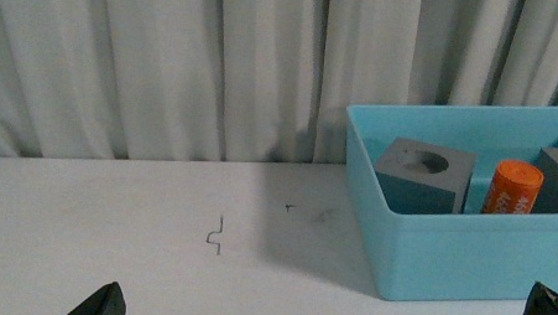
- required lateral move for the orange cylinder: Right
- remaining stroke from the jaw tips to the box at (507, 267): 10.5 inches
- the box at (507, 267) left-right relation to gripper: Right
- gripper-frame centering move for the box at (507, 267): Right 8.1 inches, down 8.4 inches
